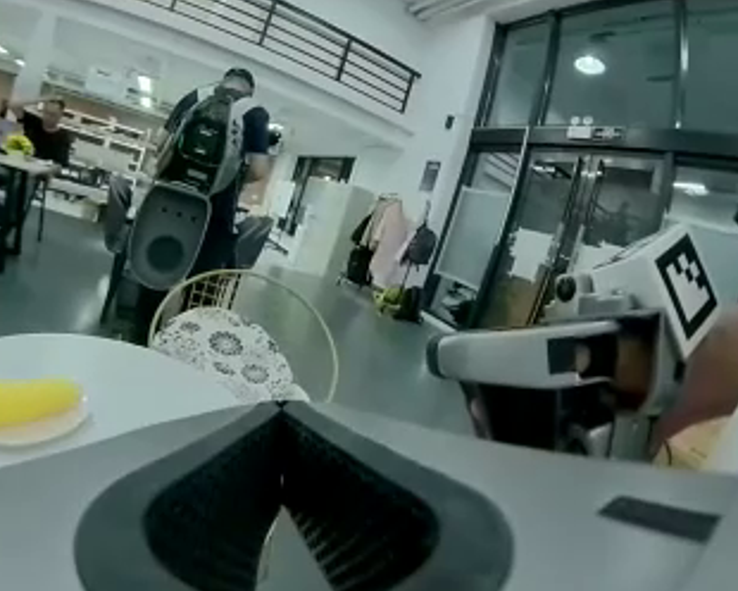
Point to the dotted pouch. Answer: not in view
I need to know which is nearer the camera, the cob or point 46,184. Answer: cob
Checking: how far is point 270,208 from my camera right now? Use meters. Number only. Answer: 6.57
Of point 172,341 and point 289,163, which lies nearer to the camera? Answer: point 172,341
